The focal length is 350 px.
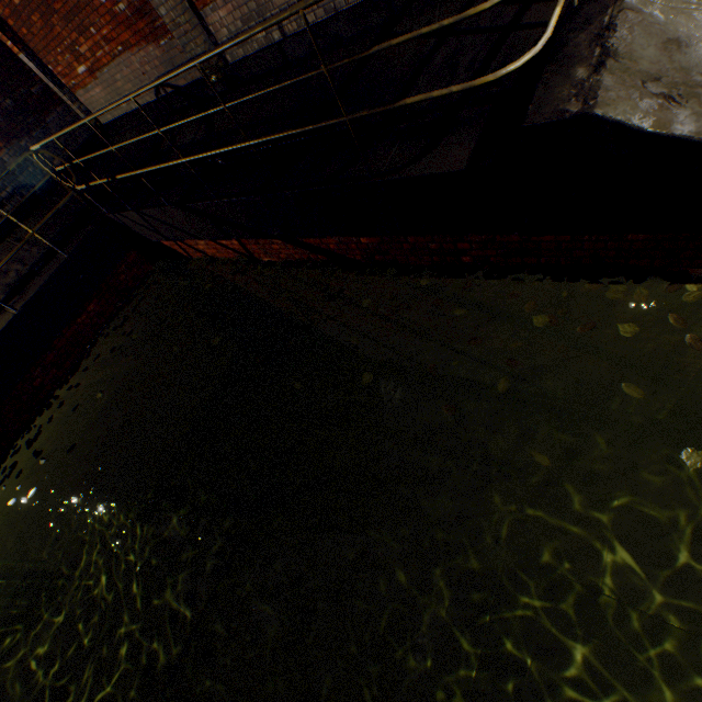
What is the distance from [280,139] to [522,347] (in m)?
4.24

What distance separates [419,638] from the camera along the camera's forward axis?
5.67 metres

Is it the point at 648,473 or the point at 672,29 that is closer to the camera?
the point at 672,29

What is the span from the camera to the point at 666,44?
2426 millimetres

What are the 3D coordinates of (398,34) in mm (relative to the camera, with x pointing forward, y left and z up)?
(3928, -534, 3541)

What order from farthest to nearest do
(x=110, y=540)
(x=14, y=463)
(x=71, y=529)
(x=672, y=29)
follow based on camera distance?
1. (x=71, y=529)
2. (x=110, y=540)
3. (x=14, y=463)
4. (x=672, y=29)

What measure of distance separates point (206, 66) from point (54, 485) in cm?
796

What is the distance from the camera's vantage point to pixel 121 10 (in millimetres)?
5457

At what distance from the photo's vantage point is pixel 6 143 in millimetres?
7066

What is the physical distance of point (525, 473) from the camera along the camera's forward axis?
5.81 meters

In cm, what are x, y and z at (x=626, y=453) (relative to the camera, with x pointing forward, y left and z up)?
(518, -407, -151)

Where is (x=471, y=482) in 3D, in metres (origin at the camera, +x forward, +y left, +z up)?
(6.24, -2.13, -2.33)

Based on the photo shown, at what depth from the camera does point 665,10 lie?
2582 millimetres

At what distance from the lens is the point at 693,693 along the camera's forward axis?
4.24 meters

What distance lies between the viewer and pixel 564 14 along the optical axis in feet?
9.37

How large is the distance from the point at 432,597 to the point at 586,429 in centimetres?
372

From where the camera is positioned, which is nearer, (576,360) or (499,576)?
(576,360)

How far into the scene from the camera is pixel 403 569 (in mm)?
6289

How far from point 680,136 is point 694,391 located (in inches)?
149

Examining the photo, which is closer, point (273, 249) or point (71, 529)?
point (273, 249)

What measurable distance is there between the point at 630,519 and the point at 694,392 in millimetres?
2021

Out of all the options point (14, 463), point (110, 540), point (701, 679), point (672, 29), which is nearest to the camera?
point (672, 29)

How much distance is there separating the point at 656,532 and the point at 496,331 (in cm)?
359
